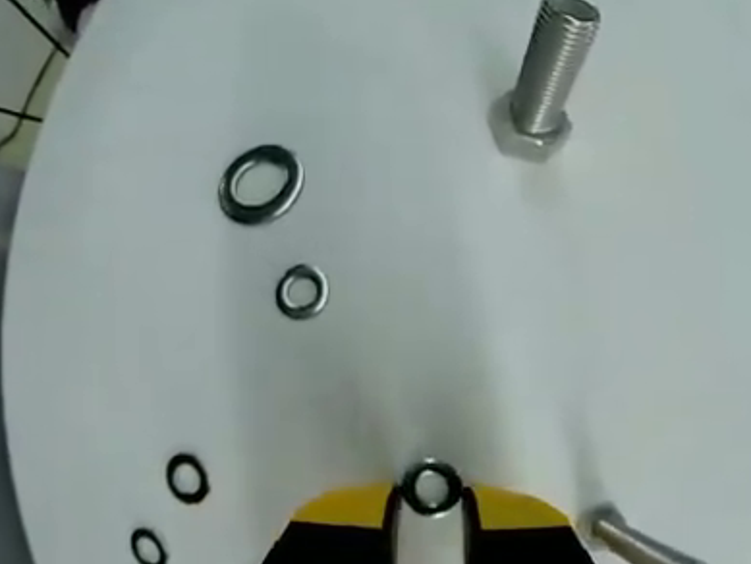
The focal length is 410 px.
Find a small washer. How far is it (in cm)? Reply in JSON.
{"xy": [302, 292], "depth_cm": 13.9}
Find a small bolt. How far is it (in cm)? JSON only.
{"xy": [651, 551], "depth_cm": 8.5}
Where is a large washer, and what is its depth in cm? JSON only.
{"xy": [257, 186], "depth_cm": 14.9}
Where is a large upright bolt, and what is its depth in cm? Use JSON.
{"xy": [549, 66], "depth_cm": 11.0}
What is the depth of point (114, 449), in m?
0.125
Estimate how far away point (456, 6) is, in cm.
17.7
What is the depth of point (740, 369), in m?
0.132
